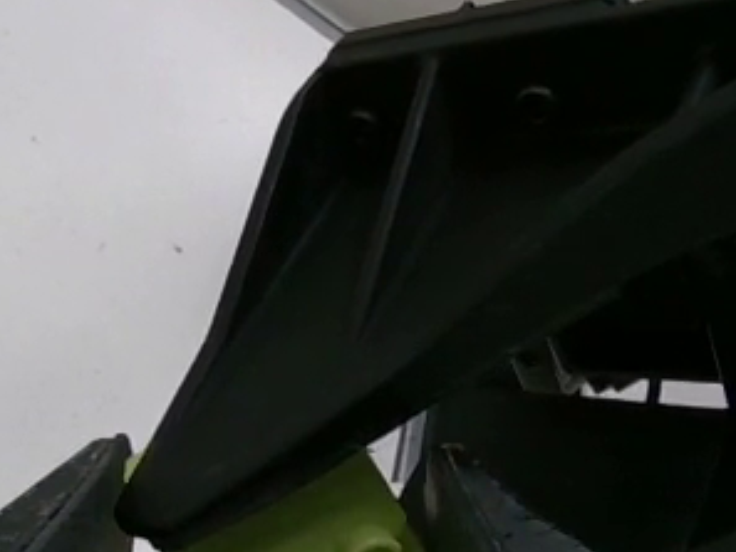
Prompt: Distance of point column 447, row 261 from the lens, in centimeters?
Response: 13

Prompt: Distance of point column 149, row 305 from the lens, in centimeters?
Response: 45

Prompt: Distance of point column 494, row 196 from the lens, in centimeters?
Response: 14

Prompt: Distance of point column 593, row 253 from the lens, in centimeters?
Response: 12

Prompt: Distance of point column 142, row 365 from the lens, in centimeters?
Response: 43

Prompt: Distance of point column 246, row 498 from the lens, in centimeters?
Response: 12

